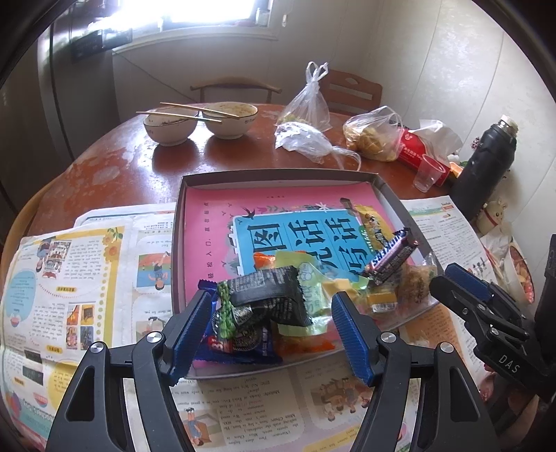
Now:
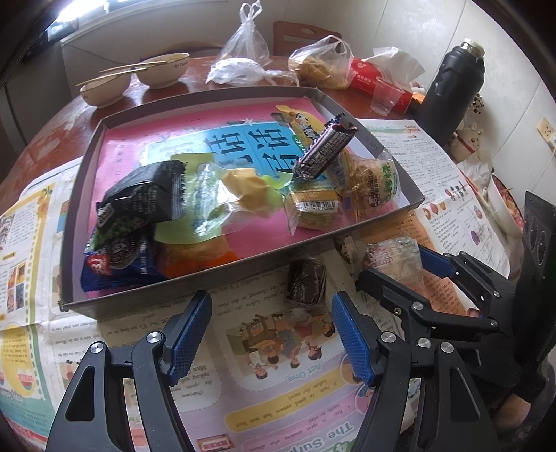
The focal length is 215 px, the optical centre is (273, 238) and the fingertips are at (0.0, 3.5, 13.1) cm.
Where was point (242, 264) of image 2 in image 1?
[338, 351]
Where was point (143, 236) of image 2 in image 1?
[264, 327]
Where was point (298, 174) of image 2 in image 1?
[371, 278]
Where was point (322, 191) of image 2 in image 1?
[387, 294]
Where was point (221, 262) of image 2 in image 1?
[322, 348]
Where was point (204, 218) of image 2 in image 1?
[310, 314]
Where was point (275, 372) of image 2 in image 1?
[340, 416]
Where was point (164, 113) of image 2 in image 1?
[245, 183]
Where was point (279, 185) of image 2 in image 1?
[358, 287]
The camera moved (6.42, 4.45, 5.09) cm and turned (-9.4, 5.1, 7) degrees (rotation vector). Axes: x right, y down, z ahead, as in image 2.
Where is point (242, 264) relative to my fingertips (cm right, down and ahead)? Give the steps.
In image 1: (338, 351)
Lens distortion: too large to triangulate
Depth ≈ 11.5 cm
Right of the camera = (x - centre x) × depth / focal length = (242 - 273) × 11.5 / 215 = -1.7 cm
Down from the camera = (y - centre y) × depth / focal length = (264 - 238) × 11.5 / 215 = 1.4 cm
Offset = (right, down, depth) - fingertips = (-1.7, 1.4, 11.5) - (0.0, 3.5, 13.1) = (-1.7, -2.1, -1.6) cm
Between the fingers? no
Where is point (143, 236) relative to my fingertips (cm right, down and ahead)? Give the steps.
In image 1: (264, 327)
Lens distortion: too large to triangulate
Depth ≈ 11.3 cm
Right of the camera ≈ -7.9 cm
Down from the camera ≈ -0.1 cm
Offset = (right, down, depth) - fingertips = (-7.9, -0.1, 11.3) - (0.0, 3.5, 13.1) = (-7.9, -3.6, -1.8) cm
Between the fingers? no
